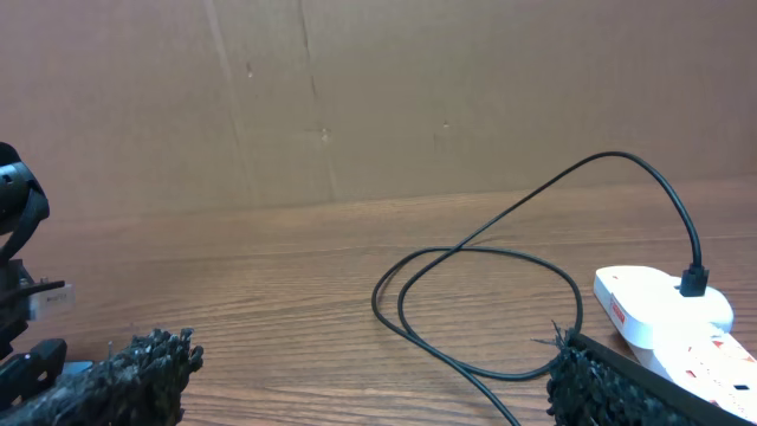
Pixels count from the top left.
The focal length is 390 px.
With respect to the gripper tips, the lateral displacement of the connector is 238mm right.
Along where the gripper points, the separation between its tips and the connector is 168mm.
